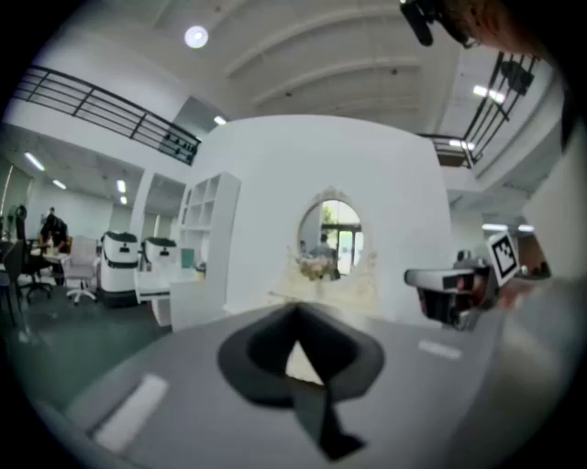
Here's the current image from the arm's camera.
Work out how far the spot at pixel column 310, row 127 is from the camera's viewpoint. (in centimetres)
115.1 centimetres
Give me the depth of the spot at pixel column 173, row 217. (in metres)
3.545 metres
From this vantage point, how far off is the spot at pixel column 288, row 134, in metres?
1.264 metres
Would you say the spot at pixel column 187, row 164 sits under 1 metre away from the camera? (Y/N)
N
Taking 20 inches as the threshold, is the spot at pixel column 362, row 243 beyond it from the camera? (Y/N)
Y
